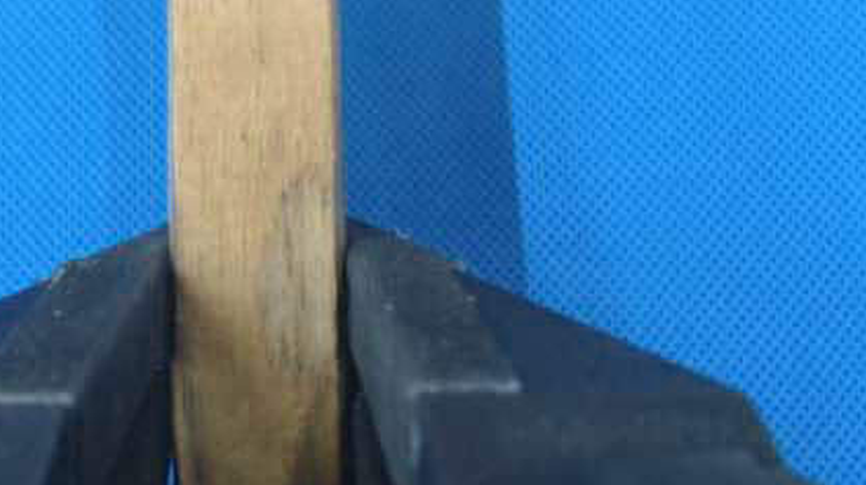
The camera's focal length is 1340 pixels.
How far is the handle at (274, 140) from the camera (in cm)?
13.5
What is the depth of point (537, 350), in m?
0.095
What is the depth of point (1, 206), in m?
0.175
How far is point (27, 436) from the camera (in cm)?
8.0
